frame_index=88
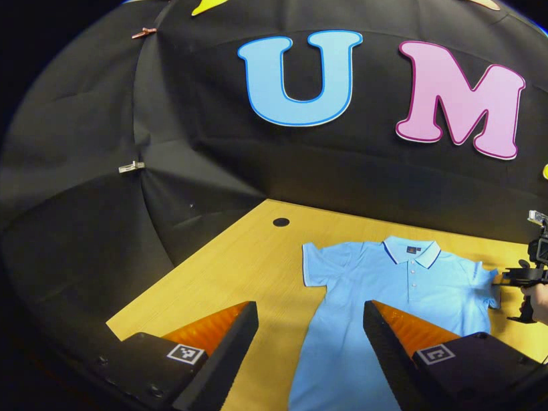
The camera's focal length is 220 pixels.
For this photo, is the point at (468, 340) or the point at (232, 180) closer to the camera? point at (468, 340)
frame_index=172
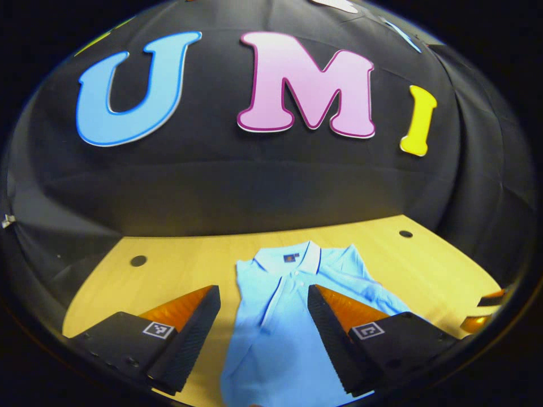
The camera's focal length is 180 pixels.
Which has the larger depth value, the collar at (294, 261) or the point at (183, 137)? collar at (294, 261)
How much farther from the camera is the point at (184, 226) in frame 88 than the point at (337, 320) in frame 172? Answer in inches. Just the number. 27.6
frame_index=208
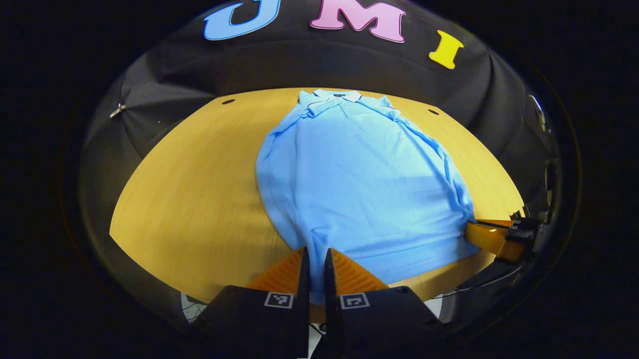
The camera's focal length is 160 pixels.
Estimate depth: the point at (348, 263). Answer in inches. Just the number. 4.3
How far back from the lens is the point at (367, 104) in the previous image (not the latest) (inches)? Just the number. 14.0
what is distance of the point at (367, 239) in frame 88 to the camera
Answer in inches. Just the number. 21.9
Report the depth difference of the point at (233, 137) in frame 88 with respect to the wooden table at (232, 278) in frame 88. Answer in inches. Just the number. 7.0
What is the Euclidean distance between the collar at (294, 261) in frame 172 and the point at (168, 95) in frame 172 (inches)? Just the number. 19.1
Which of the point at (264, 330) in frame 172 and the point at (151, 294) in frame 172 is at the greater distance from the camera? point at (151, 294) in frame 172
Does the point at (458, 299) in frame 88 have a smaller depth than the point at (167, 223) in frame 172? yes
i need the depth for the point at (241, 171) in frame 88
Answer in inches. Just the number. 28.9
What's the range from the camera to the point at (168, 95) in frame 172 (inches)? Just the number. 9.9
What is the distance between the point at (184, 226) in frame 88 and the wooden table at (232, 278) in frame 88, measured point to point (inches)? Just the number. 16.4
